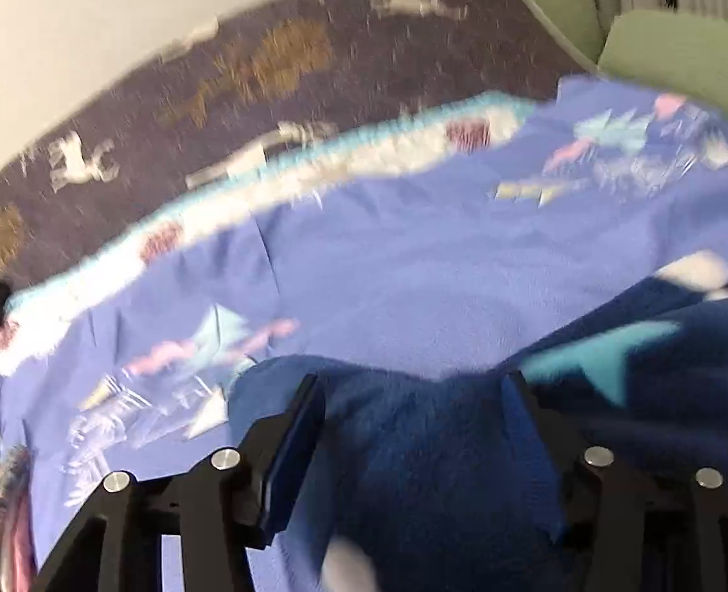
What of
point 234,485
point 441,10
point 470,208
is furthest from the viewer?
point 441,10

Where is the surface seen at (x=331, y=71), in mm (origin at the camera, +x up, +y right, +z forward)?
(513, -88, 811)

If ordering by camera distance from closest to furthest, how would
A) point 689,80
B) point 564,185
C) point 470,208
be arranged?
1. point 564,185
2. point 470,208
3. point 689,80

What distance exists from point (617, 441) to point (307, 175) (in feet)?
2.012

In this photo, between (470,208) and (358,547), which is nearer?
(358,547)

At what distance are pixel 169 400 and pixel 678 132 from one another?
1.962ft

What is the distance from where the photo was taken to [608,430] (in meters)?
0.095

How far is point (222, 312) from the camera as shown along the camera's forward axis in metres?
0.500

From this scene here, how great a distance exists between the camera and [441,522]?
0.082 metres

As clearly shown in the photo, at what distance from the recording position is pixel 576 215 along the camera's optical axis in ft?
0.921

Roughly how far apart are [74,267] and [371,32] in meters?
0.885

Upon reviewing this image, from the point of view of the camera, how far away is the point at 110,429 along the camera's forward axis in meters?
0.300

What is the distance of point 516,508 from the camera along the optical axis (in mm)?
78

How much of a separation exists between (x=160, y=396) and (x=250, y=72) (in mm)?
800

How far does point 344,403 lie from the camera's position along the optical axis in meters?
0.117

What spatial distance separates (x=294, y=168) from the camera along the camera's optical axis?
0.650m

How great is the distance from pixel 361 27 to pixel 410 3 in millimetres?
158

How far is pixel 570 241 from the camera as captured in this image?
252 mm

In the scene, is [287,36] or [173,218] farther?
[287,36]

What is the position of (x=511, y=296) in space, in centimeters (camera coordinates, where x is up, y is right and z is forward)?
(-0.1, 9.1, 23.4)

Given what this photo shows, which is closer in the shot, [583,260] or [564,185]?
[583,260]

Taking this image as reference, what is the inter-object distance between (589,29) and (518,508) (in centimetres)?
138.0

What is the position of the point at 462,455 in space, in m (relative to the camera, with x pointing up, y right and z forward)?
(-0.041, 0.024, 0.093)
